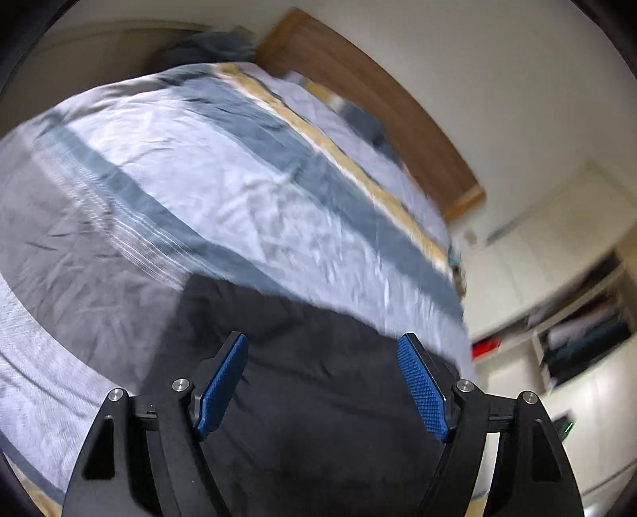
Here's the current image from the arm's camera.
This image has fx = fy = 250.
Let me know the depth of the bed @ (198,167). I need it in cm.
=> Its depth is about 41.4 cm.
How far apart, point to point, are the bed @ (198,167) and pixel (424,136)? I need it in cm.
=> roughly 144.4 cm
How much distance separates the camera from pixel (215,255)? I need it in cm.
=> I'd estimate 35.6 cm.
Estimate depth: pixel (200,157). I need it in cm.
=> Close to 43.0 cm.
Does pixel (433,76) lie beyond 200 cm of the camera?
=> No.
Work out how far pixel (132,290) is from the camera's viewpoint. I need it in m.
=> It's about 0.236 m away.
